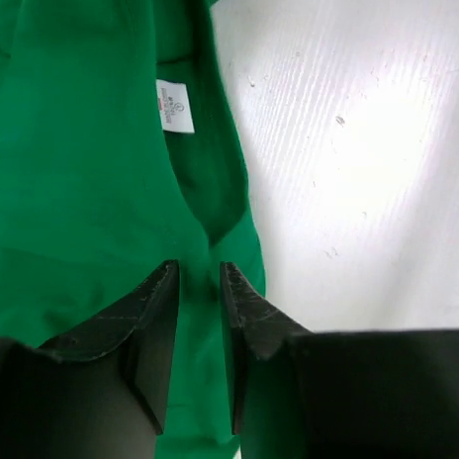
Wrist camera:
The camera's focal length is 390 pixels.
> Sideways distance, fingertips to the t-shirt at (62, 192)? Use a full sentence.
In the left-right direction, the t-shirt is displaced from the claw by 8.8cm to the left.
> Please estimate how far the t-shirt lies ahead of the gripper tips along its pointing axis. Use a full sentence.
Moving straight along its axis, the tool tip reaches the level of the t-shirt after 8.9cm.
